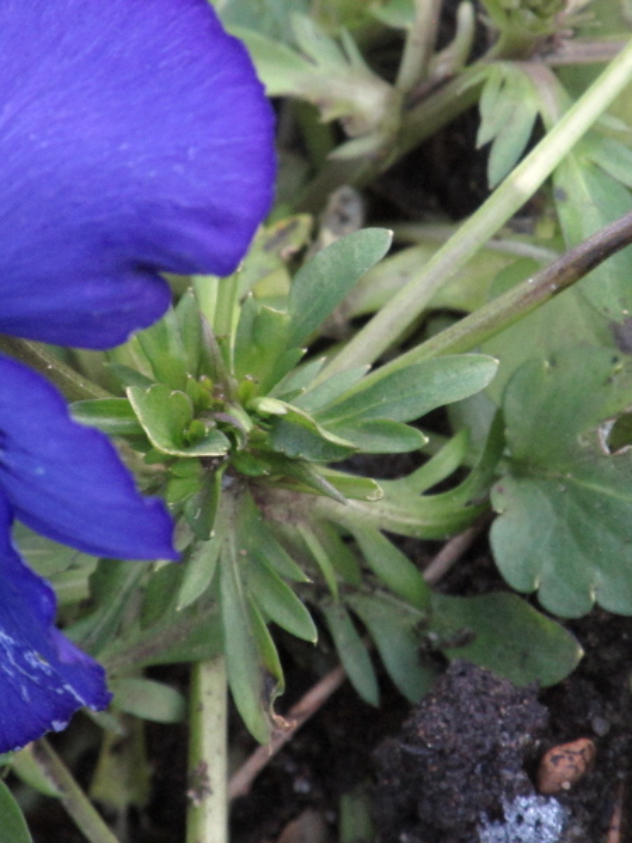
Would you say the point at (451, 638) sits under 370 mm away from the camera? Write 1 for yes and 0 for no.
1
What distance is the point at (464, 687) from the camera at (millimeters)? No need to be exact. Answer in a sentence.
The distance between the lens and the point at (464, 687) is 180 mm.
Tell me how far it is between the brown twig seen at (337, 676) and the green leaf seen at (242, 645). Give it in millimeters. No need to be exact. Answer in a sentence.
A string stretched from the brown twig seen at (337, 676) to the green leaf seen at (242, 645) would measure 31 mm.
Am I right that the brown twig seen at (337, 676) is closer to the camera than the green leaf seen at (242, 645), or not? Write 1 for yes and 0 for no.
0
